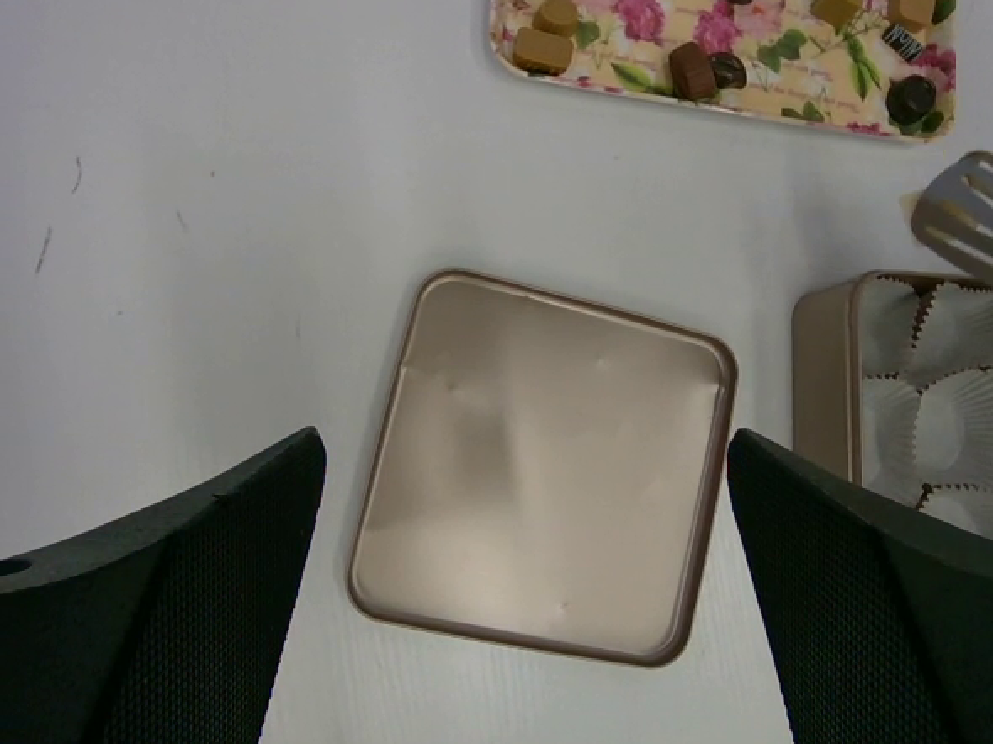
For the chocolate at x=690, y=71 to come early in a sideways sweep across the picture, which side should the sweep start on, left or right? right
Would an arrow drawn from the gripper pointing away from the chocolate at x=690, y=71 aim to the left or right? left
